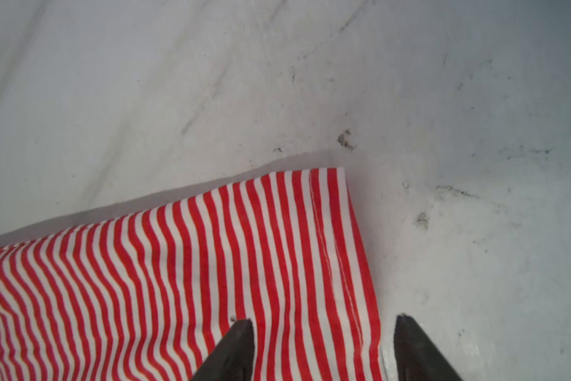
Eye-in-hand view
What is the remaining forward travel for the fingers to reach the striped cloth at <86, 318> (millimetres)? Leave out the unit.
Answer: 56
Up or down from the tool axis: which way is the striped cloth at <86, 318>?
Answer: down
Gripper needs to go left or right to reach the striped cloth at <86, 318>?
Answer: left
